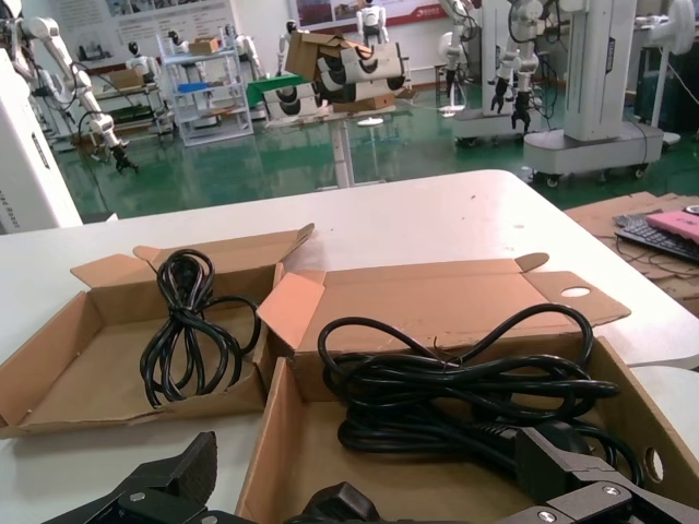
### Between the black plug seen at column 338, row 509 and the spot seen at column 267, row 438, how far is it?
0.07 metres

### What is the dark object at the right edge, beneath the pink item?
It is a computer keyboard.

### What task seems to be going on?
Sorting cables into boxes

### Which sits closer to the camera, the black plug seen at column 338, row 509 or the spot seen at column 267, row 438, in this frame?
the black plug

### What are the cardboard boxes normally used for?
They are normally used for packing, storing or shipping items.

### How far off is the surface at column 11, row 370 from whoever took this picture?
0.39 metres

